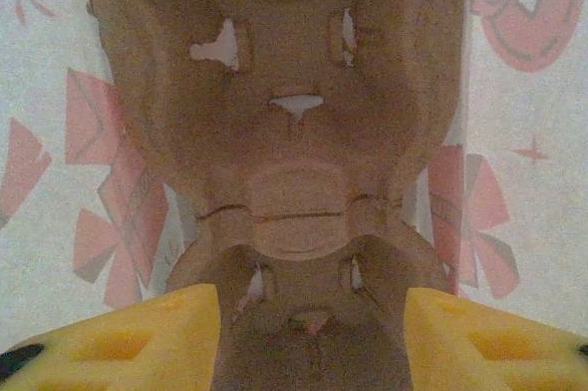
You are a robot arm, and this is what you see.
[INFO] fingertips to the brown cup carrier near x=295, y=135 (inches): 2.5
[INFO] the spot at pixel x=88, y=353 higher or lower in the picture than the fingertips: lower
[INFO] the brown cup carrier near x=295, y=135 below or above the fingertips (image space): above
